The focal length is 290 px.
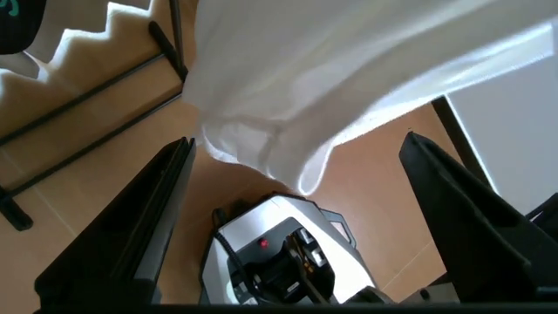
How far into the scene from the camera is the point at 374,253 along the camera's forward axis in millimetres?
1406

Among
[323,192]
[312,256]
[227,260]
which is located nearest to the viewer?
[227,260]

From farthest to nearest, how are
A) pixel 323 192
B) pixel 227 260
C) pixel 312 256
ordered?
1. pixel 323 192
2. pixel 312 256
3. pixel 227 260

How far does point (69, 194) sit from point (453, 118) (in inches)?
68.25

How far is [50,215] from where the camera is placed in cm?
101.1

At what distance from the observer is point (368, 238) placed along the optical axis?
139.5cm

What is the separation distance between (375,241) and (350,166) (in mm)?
399

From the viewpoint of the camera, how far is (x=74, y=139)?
1034 mm

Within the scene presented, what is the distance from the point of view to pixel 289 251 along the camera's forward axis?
1054mm

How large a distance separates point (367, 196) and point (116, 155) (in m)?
1.11

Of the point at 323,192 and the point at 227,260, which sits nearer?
the point at 227,260

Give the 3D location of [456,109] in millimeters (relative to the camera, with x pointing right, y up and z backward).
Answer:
(895, 236, -1416)

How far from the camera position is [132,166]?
109.1 cm

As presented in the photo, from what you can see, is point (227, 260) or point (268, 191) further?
point (268, 191)

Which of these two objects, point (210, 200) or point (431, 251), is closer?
point (210, 200)

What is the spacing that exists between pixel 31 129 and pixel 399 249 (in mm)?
1648

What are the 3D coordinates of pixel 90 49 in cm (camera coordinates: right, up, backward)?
(-68.8, 39.8, -105.0)

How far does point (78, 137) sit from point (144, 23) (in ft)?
1.63

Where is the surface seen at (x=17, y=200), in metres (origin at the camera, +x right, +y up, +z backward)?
(-0.898, -0.150, -0.983)

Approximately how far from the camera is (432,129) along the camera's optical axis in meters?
1.51

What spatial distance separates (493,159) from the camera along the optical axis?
4.681ft

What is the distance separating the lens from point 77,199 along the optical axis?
103.7cm

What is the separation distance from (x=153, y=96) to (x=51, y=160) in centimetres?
42.1
